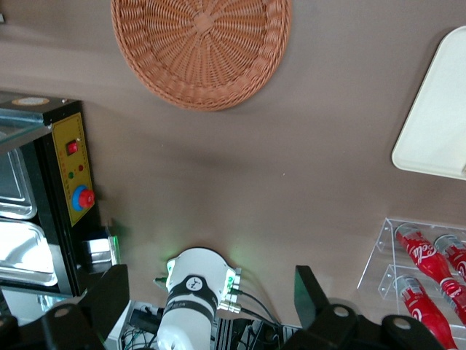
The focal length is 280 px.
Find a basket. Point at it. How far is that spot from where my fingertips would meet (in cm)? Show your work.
Where the fingertips would meet: at (214, 269), depth ≈ 16.3 cm
Basket: at (202, 44), depth ≈ 51.2 cm
Ahead = object depth - fingertip depth = 51.2 - 16.3 = 34.9 cm
Right of the fingertips ≈ -4.8 cm
Down from the fingertips ≈ -29.7 cm
Straight-line distance = √(ahead² + right² + down²) = √(34.9² + (-4.8)² + (-29.7)²) = 46.1 cm
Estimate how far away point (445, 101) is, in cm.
52.5
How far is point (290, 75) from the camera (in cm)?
53.1
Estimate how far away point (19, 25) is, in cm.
53.9
